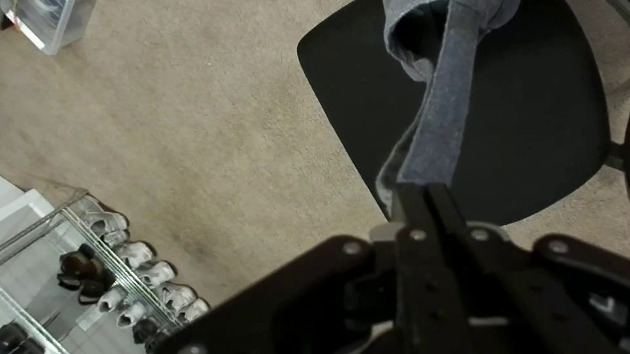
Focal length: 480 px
Along the camera's viewing axis, the spot at pixel x=253, y=258 is 6.6 feet out.
Along the camera's viewing axis, the spot at pixel x=239, y=255 is 6.7 feet out.
Along the camera's viewing axis, the spot at pixel x=116, y=96 is 6.1 feet out.
Along the camera's viewing axis, the spot at pixel x=361, y=25 is 2.5 feet out.
Along the camera's viewing axis, the spot at pixel x=294, y=127 is 5.0 feet out.
